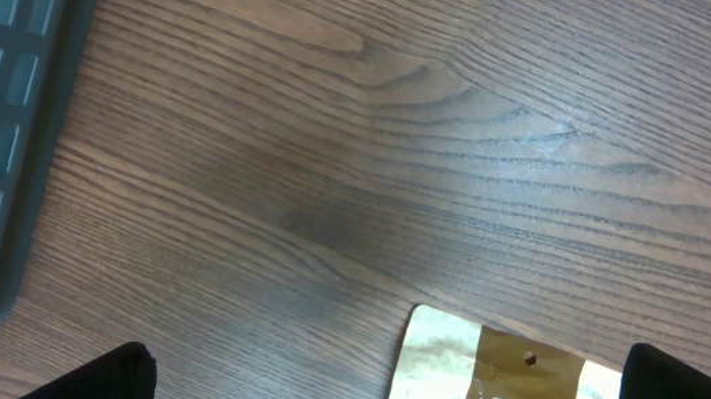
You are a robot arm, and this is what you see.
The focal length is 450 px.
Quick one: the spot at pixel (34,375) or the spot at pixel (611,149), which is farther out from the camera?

The spot at pixel (34,375).

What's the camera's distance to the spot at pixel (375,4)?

Around 10.1 inches.

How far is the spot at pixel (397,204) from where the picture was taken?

Around 10.5 inches.

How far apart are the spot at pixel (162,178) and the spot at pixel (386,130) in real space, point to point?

Around 5.6 inches.

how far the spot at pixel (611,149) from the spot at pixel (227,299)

Around 9.9 inches.

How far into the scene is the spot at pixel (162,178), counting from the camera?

Around 11.1 inches.

